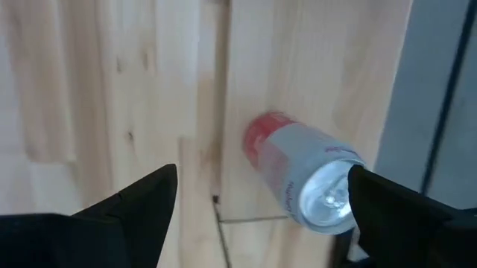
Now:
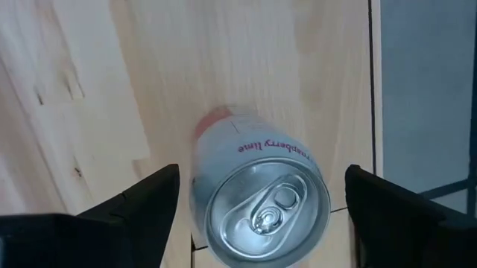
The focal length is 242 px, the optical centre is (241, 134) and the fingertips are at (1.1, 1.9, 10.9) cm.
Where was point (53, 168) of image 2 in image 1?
[110, 127]
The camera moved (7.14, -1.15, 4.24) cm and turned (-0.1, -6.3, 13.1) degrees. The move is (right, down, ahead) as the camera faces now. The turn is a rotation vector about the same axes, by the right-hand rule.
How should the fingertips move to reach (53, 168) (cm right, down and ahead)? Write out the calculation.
Same point in image 1: (110, 127)
Lens distortion: small
With the camera's turn undone = (110, 127) rotated by (0.1, 6.3, -13.1) degrees = (144, 152)
Disparity in x = 144 - 53 = 91 px
Pixels from centre = 144 - 241 = -97 px
Depth = (focal length * move right - pixels from centre * move ahead) / disparity = (242 * 7.14 - (-97) * 4.24) / 91 = (1727.88 - (-411.28)) / 91 = 2139.16 / 91 = 23.5 cm
Right of the camera ≈ -18.5 cm
Down from the camera ≈ 3.3 cm
Offset = (right, down, depth) - fingertips = (-18.5, 3.3, 23.5) - (1.1, 1.9, 10.9) = (-19.6, 1.4, 12.6) cm
If I closed now, would that point be between the fingertips? no
